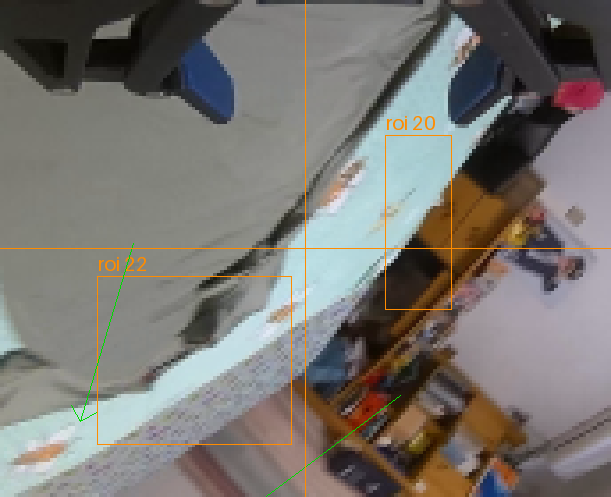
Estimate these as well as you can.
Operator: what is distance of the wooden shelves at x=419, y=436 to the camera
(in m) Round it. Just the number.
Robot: 2.4
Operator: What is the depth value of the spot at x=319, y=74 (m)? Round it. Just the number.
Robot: 0.4
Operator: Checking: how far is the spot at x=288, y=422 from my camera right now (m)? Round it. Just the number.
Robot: 2.4
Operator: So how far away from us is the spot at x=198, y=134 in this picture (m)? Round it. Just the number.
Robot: 0.3
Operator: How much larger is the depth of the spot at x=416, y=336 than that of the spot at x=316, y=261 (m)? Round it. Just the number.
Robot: 1.6
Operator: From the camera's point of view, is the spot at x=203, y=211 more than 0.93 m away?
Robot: Nope
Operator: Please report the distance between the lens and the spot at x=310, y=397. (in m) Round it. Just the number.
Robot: 2.4
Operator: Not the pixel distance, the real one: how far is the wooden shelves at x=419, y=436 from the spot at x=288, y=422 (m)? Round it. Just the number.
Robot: 0.8
